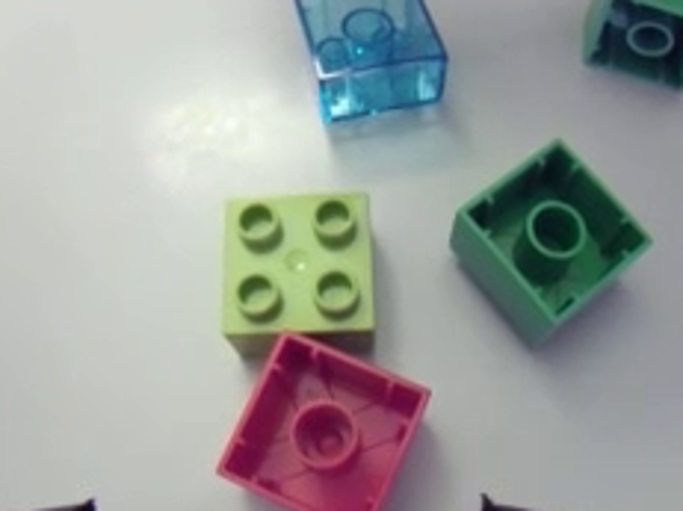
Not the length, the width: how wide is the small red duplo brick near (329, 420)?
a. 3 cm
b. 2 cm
a
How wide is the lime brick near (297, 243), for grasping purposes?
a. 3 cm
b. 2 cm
a
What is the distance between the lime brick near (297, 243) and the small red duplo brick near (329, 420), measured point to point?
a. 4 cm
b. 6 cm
a
